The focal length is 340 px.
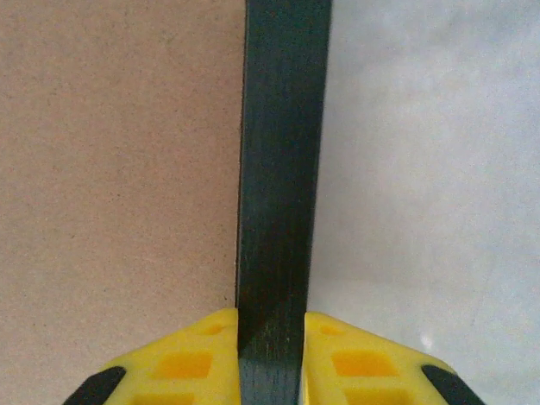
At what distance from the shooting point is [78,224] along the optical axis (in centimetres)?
12.3

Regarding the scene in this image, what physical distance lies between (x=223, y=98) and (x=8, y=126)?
0.266ft

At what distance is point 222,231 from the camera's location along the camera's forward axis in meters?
0.115

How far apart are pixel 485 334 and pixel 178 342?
0.095 m

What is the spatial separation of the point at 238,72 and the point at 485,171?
0.256ft

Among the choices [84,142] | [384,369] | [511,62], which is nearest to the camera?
[384,369]

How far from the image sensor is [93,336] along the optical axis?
132mm

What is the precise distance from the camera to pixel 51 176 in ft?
0.396

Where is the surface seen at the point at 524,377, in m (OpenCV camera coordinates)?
(0.081, 0.056, 0.108)

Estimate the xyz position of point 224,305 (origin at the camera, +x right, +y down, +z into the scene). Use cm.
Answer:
(-1.6, 3.7, 12.0)

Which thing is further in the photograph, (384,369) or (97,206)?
(97,206)

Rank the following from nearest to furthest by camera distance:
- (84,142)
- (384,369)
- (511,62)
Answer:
1. (384,369)
2. (511,62)
3. (84,142)

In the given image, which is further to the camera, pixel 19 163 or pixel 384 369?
pixel 19 163

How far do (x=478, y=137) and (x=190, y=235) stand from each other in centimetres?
9.4

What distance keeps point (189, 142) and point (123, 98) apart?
2.6 cm

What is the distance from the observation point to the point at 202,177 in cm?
11.2

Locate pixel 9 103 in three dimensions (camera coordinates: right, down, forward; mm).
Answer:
(-92, -35, 117)

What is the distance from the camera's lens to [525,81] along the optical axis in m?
0.092

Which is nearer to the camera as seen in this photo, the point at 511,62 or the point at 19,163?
the point at 511,62

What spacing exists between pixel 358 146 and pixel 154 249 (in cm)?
7.8

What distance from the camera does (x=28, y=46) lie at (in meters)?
0.112

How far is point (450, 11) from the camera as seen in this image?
0.299 feet

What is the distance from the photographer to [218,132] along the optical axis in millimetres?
108
